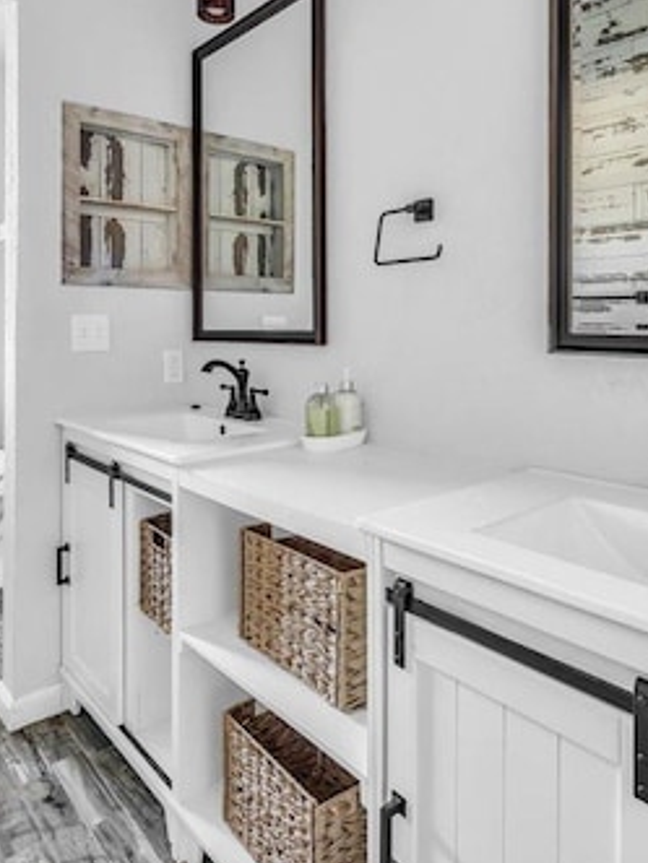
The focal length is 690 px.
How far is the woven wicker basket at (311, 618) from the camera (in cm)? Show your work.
Opposite edges: (243, 528), (363, 706)
Real size ≈ 39.1 cm
Size in the image = sqrt((363 - 243)^2 + (706 - 528)^2) = 215 px
Distance from the camera = focal length * real size / size in the image = 690 * 39.1 / 215 = 125.5 cm
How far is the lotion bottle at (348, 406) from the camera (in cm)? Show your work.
Opposite edges: (345, 370), (355, 433)
Real size ≈ 16.2 cm
Size in the image = sqrt((355 - 345)^2 + (433 - 370)^2) = 64 px
Distance from the camera = focal length * real size / size in the image = 690 * 16.2 / 64 = 174.7 cm
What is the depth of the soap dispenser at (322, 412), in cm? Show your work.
Opposite edges: (322, 386), (321, 438)
Real size ≈ 12.8 cm
Size in the image = sqrt((322 - 321)^2 + (438 - 386)^2) = 52 px
Distance from the camera = focal length * real size / size in the image = 690 * 12.8 / 52 = 169.8 cm
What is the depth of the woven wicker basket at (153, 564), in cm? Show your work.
Opposite edges: (163, 512), (162, 631)
Real size ≈ 29.4 cm
Size in the image = sqrt((163 - 162)^2 + (631 - 512)^2) = 119 px
Distance from the camera = focal length * real size / size in the image = 690 * 29.4 / 119 = 170.5 cm
